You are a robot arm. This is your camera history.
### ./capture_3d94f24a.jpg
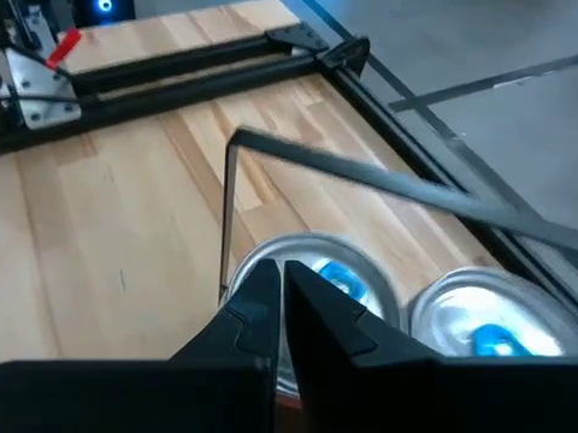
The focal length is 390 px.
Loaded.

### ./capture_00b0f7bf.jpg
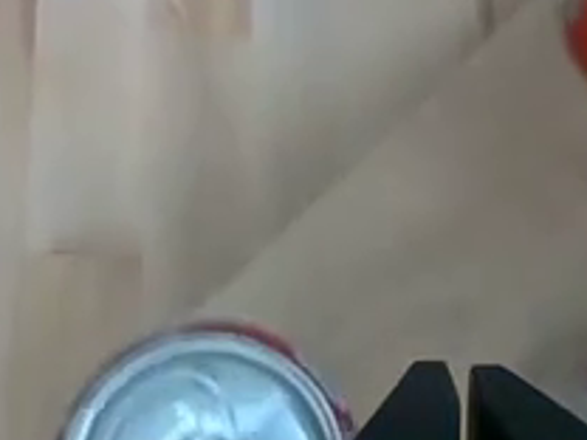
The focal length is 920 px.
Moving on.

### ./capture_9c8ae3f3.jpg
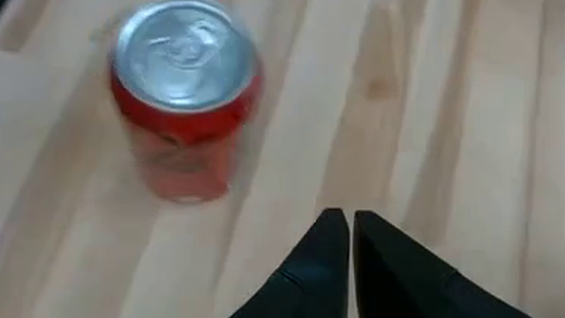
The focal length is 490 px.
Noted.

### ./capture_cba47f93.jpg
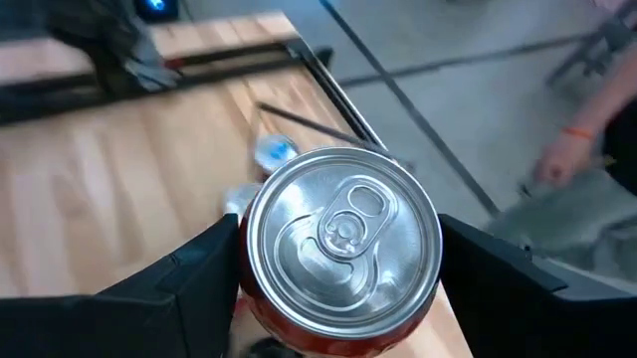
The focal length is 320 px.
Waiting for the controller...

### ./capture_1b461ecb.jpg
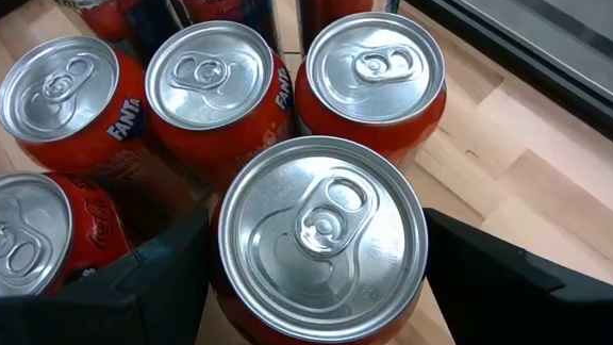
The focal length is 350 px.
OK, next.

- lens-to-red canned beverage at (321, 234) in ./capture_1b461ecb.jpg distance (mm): 86
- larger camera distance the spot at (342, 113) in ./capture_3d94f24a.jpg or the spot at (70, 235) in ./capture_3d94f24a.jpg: spot at (342, 113) in ./capture_3d94f24a.jpg
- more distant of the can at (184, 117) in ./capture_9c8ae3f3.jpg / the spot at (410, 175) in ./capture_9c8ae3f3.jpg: spot at (410, 175) in ./capture_9c8ae3f3.jpg
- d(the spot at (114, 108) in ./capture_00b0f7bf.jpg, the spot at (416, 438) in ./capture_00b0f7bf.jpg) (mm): 314
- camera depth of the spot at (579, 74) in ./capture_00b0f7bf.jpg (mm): 343
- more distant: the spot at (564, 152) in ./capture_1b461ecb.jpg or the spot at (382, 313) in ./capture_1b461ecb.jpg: spot at (564, 152) in ./capture_1b461ecb.jpg
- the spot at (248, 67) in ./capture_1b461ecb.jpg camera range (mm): 142
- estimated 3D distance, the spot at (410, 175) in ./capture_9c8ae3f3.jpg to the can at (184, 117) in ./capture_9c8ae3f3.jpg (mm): 186
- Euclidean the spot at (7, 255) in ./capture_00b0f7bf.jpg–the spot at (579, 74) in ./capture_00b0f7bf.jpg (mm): 228
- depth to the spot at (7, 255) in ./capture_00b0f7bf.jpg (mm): 360
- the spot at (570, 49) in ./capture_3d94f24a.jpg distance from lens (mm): 2441
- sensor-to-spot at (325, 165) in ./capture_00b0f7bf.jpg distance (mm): 375
